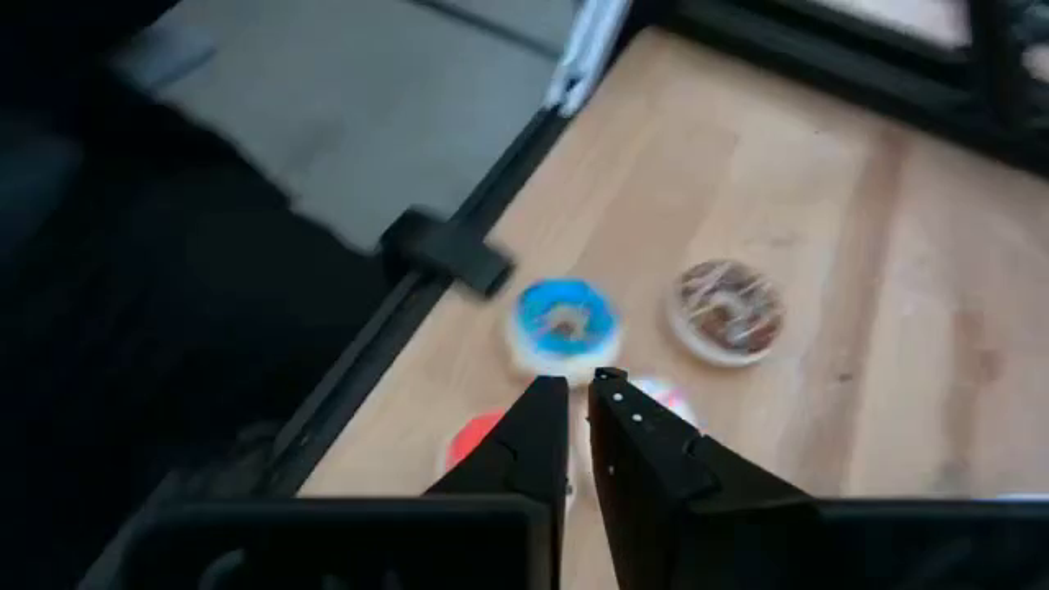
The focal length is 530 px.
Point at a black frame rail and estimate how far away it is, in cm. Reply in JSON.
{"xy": [443, 254], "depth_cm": 22.3}
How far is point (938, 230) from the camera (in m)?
0.27
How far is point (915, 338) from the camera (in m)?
0.23
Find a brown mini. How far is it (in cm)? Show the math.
Position in the image: (731, 307)
Endpoints: (685, 272), (766, 353)
Size in pixels = sqrt((766 - 685)^2 + (353 - 272)^2) = 115 px
Real size ≈ 4.6 cm
Distance from the camera = focal length * real size / size in pixels = 530 * 4.6 / 115 = 21.2 cm
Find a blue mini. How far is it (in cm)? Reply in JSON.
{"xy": [564, 317], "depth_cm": 20.4}
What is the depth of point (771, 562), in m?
0.04
